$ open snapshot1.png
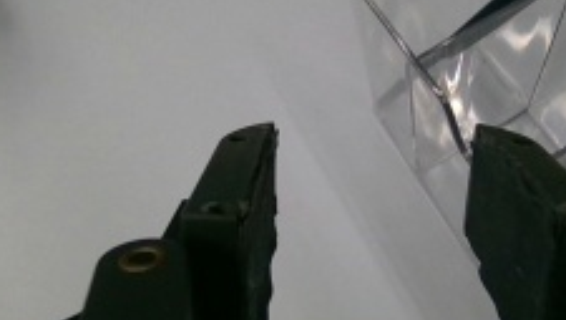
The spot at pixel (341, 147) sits 0.259m from the camera.
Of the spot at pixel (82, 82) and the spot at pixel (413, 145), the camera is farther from the spot at pixel (82, 82).
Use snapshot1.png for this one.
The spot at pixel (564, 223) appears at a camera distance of 0.067m.
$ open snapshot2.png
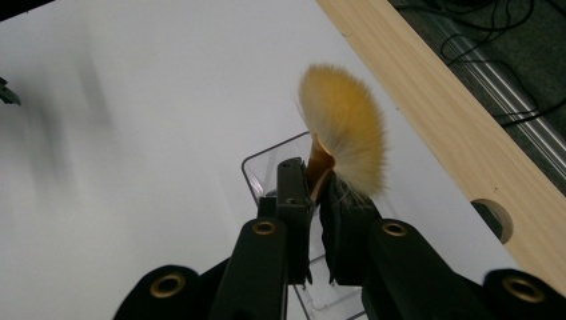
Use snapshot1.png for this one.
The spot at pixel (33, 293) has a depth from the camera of 0.273m.
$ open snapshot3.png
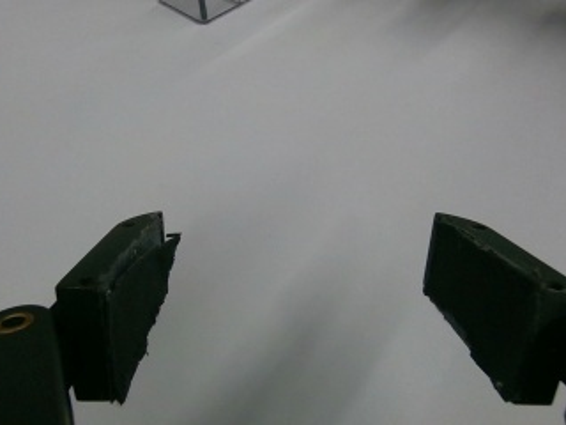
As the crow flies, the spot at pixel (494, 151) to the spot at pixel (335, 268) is 0.138m.
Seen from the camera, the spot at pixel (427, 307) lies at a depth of 0.185m.
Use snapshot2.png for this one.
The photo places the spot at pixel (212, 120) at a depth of 0.348m.
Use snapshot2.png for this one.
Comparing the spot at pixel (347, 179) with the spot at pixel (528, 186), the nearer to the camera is the spot at pixel (347, 179).
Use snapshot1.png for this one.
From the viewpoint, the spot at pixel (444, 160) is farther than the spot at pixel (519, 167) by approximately 0.118m.
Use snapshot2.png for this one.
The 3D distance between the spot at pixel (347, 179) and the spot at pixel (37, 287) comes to 0.370m.
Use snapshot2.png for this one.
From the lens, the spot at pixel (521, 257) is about 0.302m away.
